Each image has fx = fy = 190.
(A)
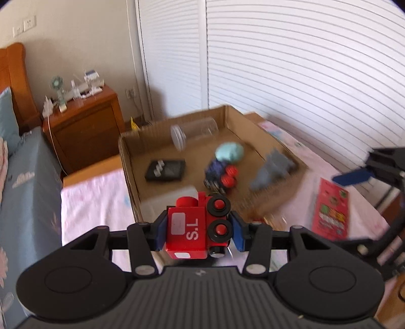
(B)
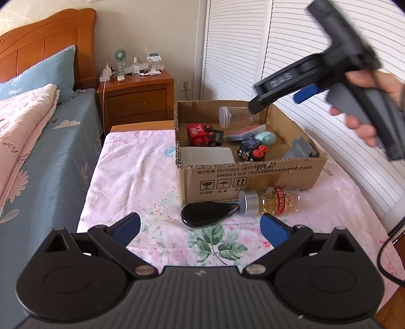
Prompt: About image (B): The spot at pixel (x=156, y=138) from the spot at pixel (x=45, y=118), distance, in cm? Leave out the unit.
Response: 68.9

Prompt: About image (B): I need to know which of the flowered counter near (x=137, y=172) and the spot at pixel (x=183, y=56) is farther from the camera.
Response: spot at pixel (x=183, y=56)

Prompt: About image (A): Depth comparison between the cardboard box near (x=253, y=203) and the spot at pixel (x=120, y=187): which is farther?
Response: spot at pixel (x=120, y=187)

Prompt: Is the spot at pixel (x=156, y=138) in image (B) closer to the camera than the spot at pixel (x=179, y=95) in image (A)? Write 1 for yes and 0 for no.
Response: 1

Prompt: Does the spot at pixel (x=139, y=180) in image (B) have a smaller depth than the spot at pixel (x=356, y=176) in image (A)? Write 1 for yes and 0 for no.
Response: 0

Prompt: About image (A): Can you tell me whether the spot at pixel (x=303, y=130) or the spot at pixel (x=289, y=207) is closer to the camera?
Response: spot at pixel (x=289, y=207)

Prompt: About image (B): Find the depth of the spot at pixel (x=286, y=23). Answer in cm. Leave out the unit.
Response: 50.8

